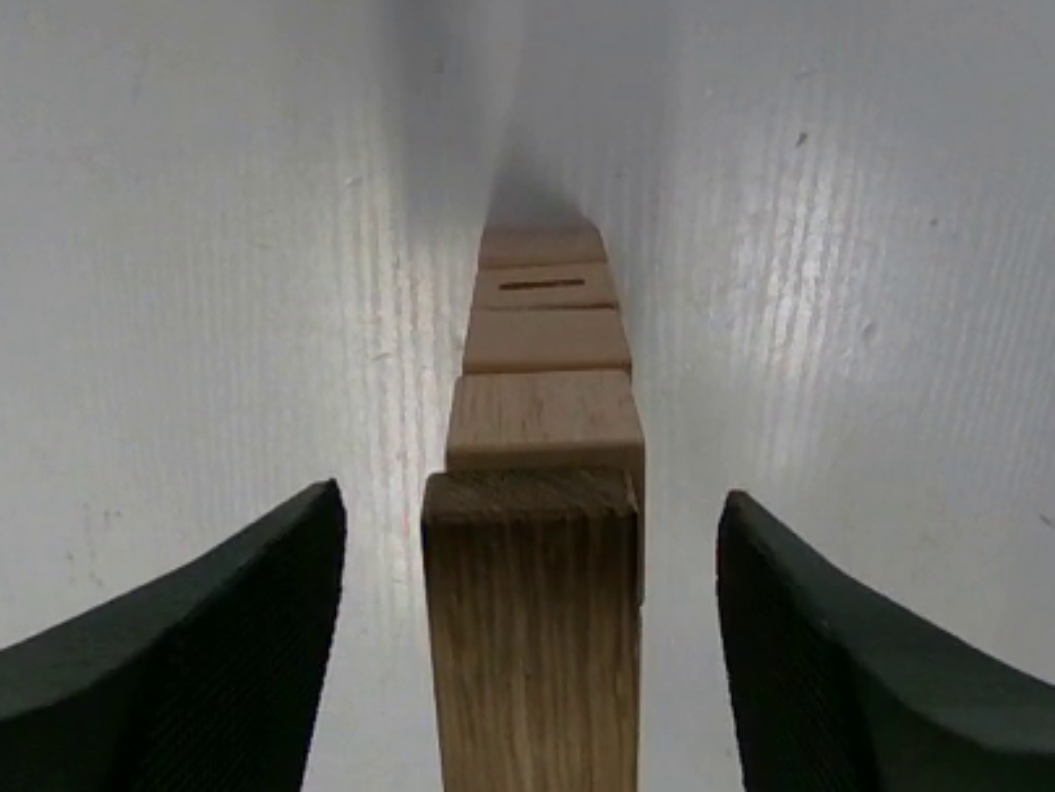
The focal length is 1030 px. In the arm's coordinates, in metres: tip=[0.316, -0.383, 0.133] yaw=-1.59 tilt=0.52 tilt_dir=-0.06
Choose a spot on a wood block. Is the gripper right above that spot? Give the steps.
Wood block: pixel (531, 552)
Where the gripper would land: (524, 504)
Gap right in the image ≈ 0.001 m
Gap up in the image ≈ -0.004 m
Image right, in the arm's axes = (cos(yaw), sin(yaw)) = (cos(-1.59), sin(-1.59)) = (-0.019, -1.000)
Image up, in the arm's axes = (-sin(yaw), cos(yaw)) = (1.000, -0.019)
Move = gap right × image right + gap up × image up = 0.001 × (-0.019, -1.000) + (-0.004) × (1.000, -0.019) = (-0.004, -0.001) m
Goal = tip + move = (0.316, -0.383) + (-0.004, -0.001) = (0.312, -0.384) m
Distance to move = √((-0.004)² + (-0.001)²) = 0.004 m
Lined up (within 0.02 m)? 0.004 < 0.02, so yes
